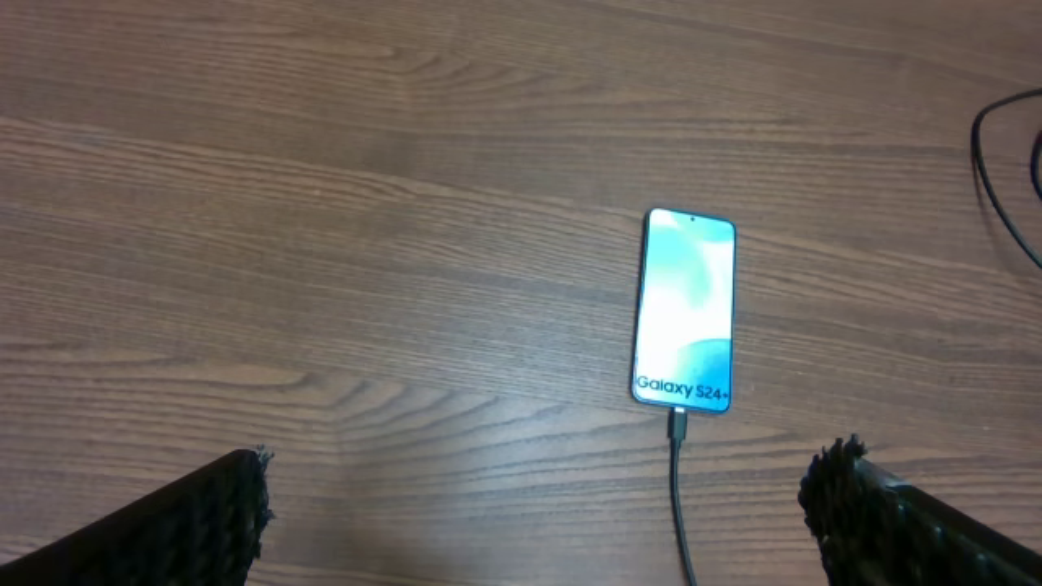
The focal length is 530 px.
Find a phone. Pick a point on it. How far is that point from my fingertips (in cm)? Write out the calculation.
Where the fingertips would meet: pixel (516, 481), depth ≈ 9.5 cm
Phone: pixel (686, 306), depth ≈ 41.2 cm
Ahead = object depth − fingertip depth = 41.2 − 9.5 = 31.7 cm
Right of the fingertips ≈ 12.9 cm
Down from the fingertips ≈ -2.4 cm
Straight-line distance = √(ahead² + right² + down²) = √(31.7² + 12.9² + (-2.4)²) = 34.3 cm
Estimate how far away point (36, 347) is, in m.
0.36
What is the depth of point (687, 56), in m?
0.49
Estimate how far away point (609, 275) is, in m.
0.42
